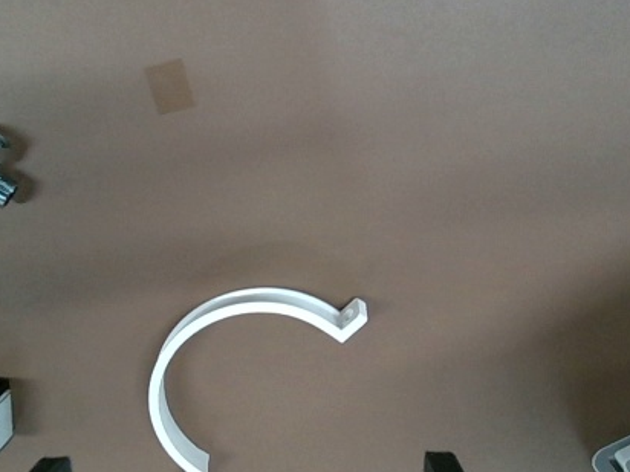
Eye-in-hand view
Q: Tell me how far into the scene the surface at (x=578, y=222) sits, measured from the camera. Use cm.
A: 41.3
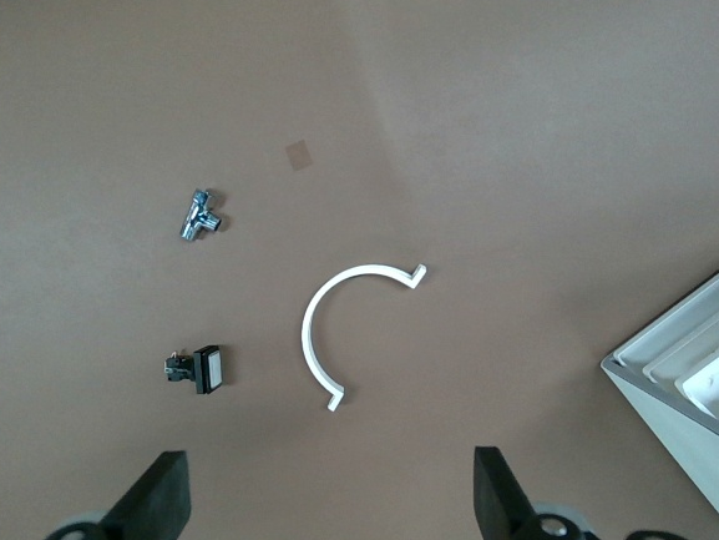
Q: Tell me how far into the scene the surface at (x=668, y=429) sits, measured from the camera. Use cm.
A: 49.1
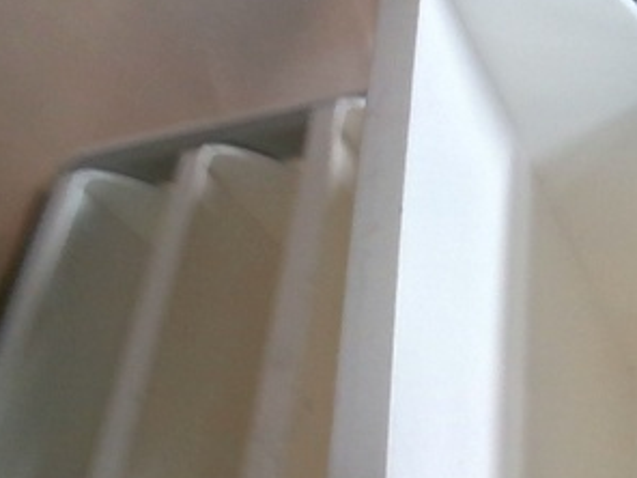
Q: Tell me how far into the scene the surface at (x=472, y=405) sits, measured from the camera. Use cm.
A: 23.8
